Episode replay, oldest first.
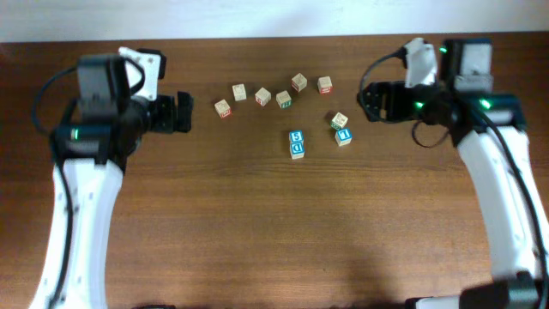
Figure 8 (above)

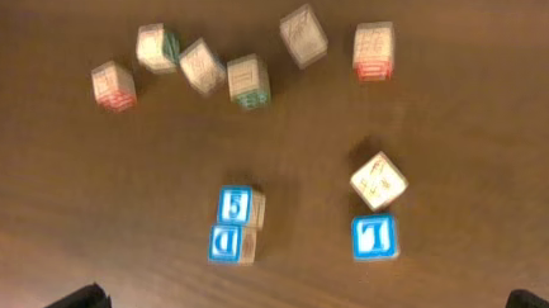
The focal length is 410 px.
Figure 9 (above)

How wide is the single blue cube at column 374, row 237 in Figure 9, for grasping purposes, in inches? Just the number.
1.3
